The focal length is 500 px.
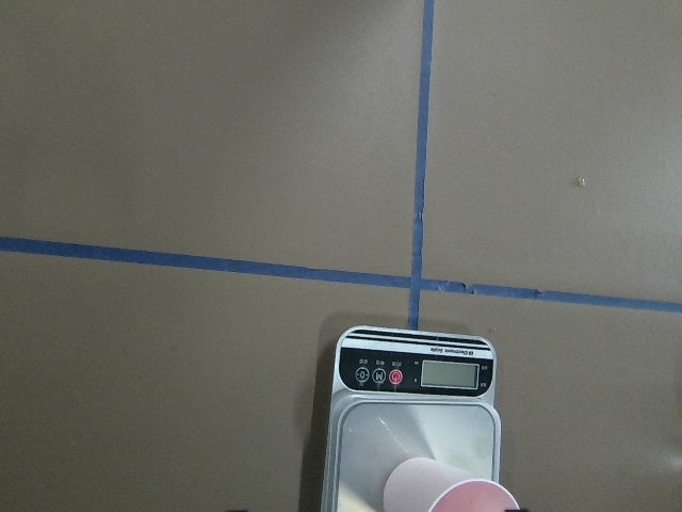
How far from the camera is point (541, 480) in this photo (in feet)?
1.535

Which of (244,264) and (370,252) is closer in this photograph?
(244,264)

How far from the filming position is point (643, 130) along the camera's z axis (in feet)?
1.751

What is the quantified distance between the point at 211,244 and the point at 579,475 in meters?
0.410

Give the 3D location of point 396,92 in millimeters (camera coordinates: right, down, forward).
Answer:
(50, -151, 450)

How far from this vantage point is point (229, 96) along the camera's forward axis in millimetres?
406

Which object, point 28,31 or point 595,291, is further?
point 595,291

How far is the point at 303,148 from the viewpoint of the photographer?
0.421m

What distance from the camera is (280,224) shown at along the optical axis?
1.351 feet

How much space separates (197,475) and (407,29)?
0.422 metres

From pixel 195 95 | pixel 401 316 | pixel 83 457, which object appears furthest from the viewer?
pixel 401 316

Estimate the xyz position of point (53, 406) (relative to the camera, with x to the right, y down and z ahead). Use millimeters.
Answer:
(-207, 106, 355)

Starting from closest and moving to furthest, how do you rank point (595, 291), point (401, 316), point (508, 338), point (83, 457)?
1. point (83, 457)
2. point (401, 316)
3. point (508, 338)
4. point (595, 291)

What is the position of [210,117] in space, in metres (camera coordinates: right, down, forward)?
(-0.106, -0.114, 0.400)

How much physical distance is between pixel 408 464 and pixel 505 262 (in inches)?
8.17

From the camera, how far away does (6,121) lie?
35.8 cm

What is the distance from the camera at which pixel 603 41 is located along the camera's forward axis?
525 mm

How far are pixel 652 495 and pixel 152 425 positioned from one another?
1.623 ft

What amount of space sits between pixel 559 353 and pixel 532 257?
0.320ft

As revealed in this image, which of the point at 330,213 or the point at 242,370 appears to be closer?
the point at 242,370

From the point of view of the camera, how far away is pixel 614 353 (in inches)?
19.80

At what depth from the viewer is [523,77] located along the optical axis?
0.492 metres

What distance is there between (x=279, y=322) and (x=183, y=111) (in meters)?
0.186
